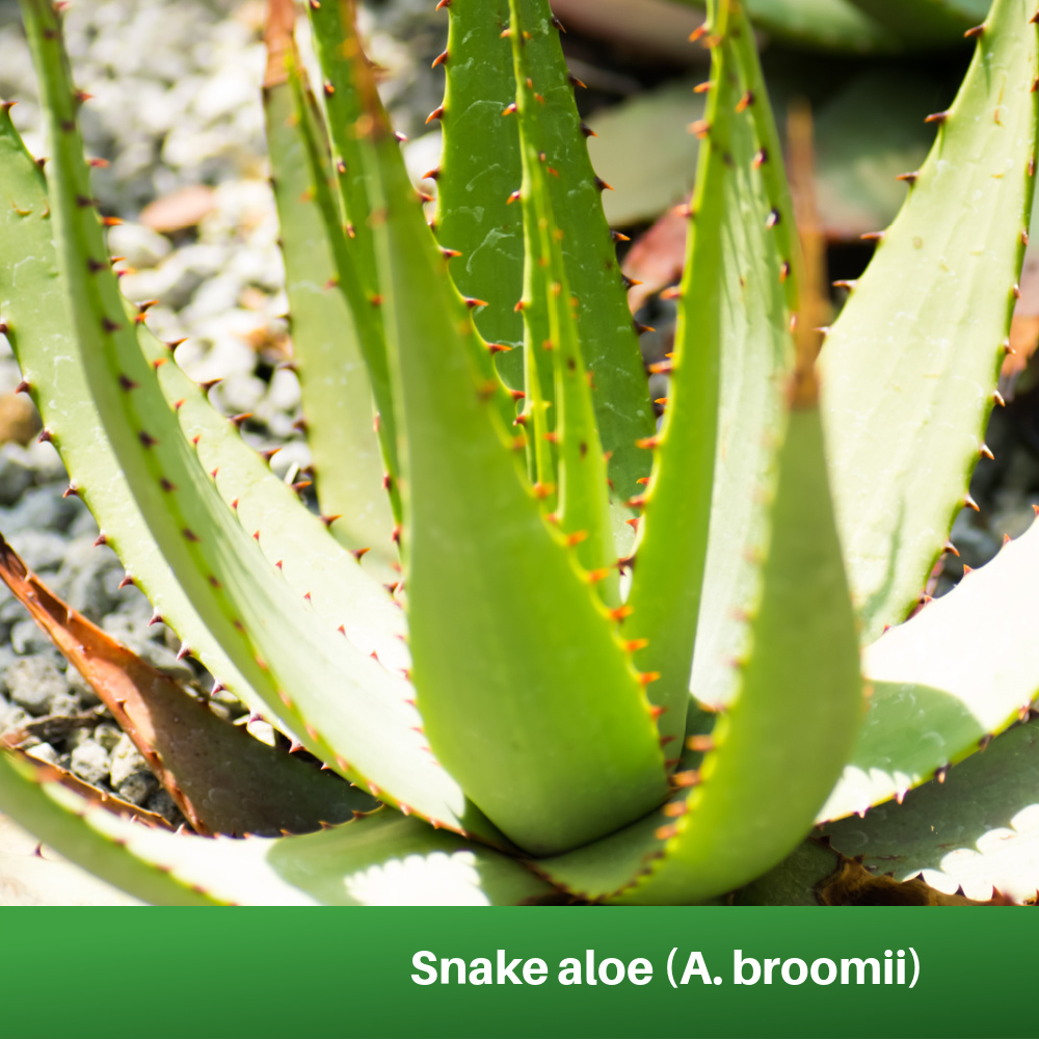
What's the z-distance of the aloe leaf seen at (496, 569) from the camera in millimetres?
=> Roughly 404 mm from the viewpoint.
